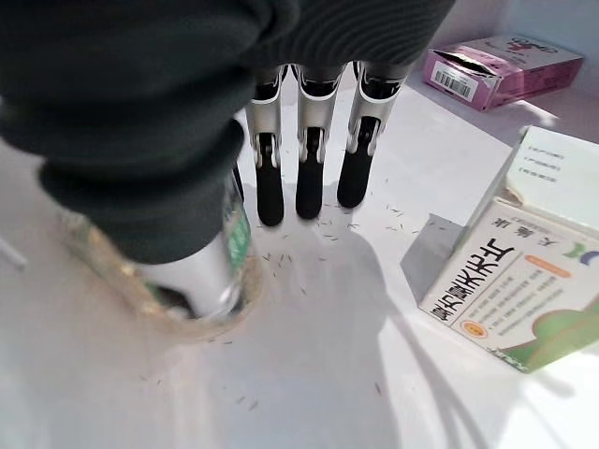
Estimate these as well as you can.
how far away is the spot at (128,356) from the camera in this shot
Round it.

11 cm

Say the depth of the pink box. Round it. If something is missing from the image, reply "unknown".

20 cm

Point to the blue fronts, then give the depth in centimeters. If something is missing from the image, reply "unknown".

unknown

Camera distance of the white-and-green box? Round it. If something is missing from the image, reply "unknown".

7 cm

